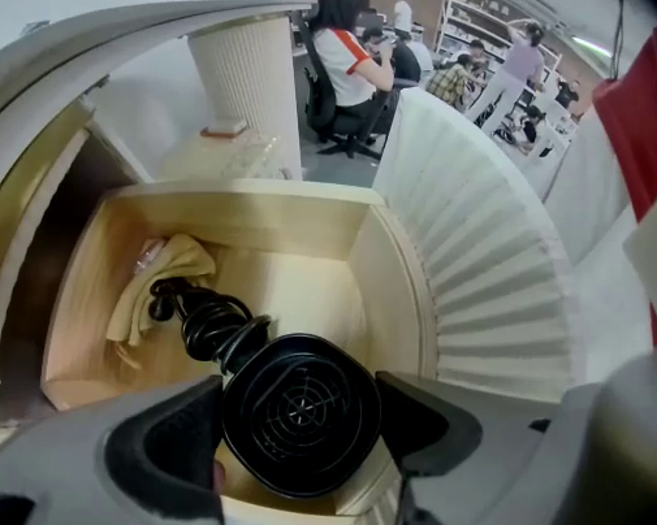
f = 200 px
What is the Euclidean distance between the point at <301, 367> and the hair dryer at <299, 412>?
=> 1.0in
what depth is the hair dryer at <299, 412> at
=> 3.3in
In terms of depth, which comes first from the camera: the drawer at <262, 218> or the point at <366, 174>?
=> the drawer at <262, 218>
Estimate depth: the point at <340, 255>.
=> 8.6in
